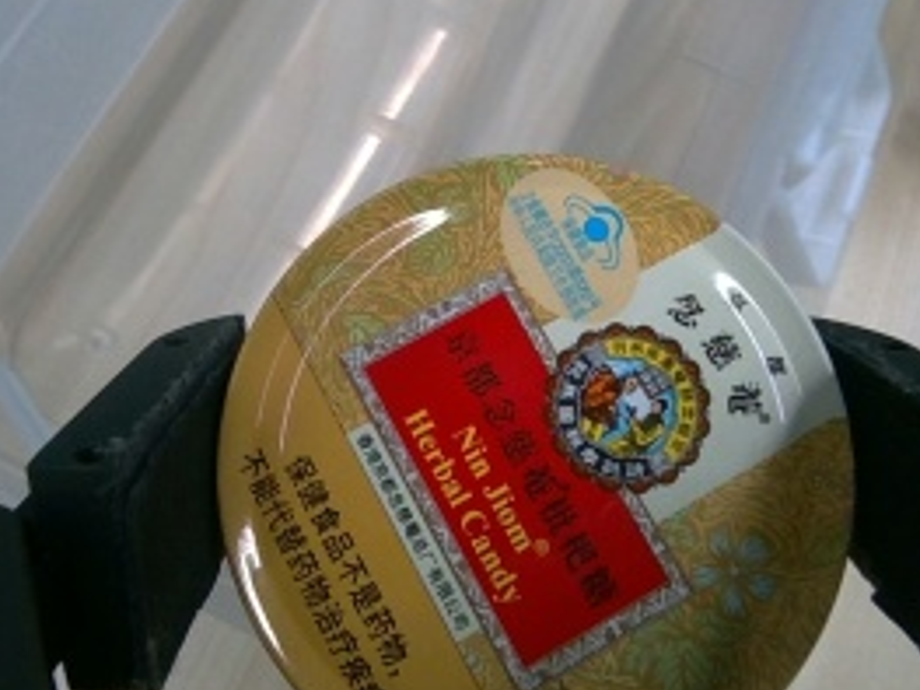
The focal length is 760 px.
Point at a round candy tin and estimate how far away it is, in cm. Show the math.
Pixel: (533, 471)
Edge pixels: (222, 446), (848, 446)
Span in the image = 848 - 222 = 626 px
True span ≈ 6.6 cm
Depth = focal length * true span / span in the image = 760 * 6.6 / 626 = 8.0 cm
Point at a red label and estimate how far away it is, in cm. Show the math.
Pixel: (561, 558)
Edge pixels: (436, 331), (596, 623)
Span in the image = sqrt((596 - 436)^2 + (623 - 331)^2) = 333 px
True span ≈ 3.4 cm
Depth = focal length * true span / span in the image = 760 * 3.4 / 333 = 7.8 cm
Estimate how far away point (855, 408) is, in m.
0.086
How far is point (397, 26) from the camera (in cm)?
28.2
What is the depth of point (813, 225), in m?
0.198
